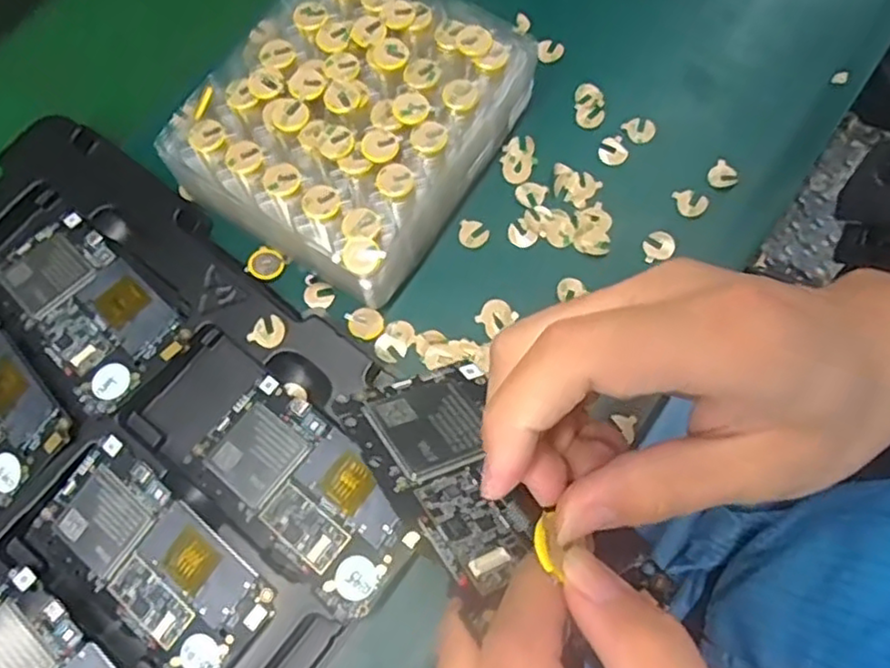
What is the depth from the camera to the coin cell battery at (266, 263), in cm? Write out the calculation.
Edge pixels: (250, 254), (281, 275)
Actual size parallel to the image plane: about 2.2 cm
Size in pixels = sqrt((281 - 250)^2 + (275 - 254)^2) = 37 px
Focal length: about 670 px
Depth = focal length * actual size / size in pixels = 670 * 2.2 / 37 = 39.8 cm
